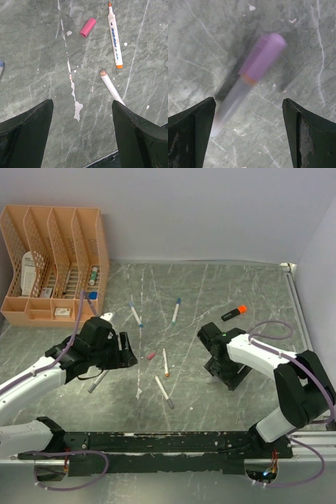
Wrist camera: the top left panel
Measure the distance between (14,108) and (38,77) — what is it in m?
0.057

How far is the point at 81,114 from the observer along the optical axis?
27.5 centimetres

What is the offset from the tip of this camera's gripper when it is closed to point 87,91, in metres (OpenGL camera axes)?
(0.008, 0.006, -0.120)

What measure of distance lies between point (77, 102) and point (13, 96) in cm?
10.2

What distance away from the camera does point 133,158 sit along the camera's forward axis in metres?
0.080

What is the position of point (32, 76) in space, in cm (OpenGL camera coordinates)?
(-7.6, 1.1, -22.4)

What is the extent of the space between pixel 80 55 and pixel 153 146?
0.209 metres

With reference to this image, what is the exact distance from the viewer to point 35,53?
0.219m

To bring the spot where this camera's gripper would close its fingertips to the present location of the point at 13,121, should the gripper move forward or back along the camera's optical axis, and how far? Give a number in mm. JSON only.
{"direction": "back", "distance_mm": 58}

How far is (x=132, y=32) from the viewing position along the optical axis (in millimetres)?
283

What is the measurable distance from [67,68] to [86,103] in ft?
0.239

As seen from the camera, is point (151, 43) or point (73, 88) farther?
point (151, 43)

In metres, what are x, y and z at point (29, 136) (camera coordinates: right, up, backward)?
(-0.033, -0.032, -0.093)

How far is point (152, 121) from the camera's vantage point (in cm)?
36.6

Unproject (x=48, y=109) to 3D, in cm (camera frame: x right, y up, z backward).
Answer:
(-3.2, -2.3, -13.7)

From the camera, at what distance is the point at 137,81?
1.035ft

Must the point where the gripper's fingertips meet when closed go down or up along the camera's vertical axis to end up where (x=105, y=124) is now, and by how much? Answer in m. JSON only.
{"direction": "down", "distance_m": 0.064}

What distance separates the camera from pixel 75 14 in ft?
0.758

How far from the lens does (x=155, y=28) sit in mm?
305

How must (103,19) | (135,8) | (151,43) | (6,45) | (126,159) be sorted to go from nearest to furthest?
(126,159) < (6,45) < (103,19) < (135,8) < (151,43)

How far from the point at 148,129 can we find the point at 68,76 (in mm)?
185

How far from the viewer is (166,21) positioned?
314 mm

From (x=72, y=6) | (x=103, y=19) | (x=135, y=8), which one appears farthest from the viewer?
(x=135, y=8)

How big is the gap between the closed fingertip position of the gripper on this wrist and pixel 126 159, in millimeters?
69

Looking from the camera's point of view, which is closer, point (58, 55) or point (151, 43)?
point (58, 55)

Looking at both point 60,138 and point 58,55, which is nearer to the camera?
point 58,55

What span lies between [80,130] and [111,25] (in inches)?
7.67
